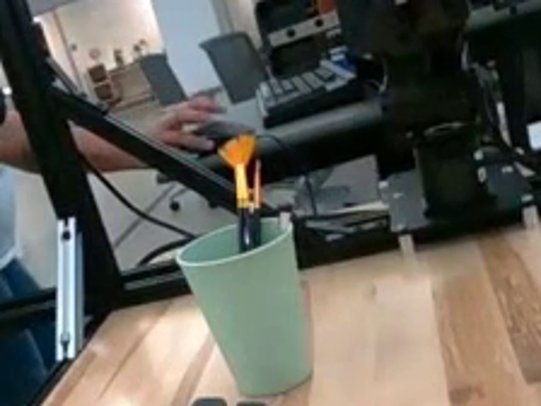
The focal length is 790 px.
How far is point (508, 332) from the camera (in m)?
0.521
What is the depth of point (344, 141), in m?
1.068
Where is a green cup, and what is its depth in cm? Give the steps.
Position in the image: (247, 291)
Opposite edges: (207, 318), (302, 301)
Span in the image = √((302 - 207)² + (318 - 301)²) = 97 px
True span ≈ 6.5 cm
Depth = focal length × true span / span in the image = 790 × 6.5 / 97 = 52.9 cm
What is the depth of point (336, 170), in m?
1.142
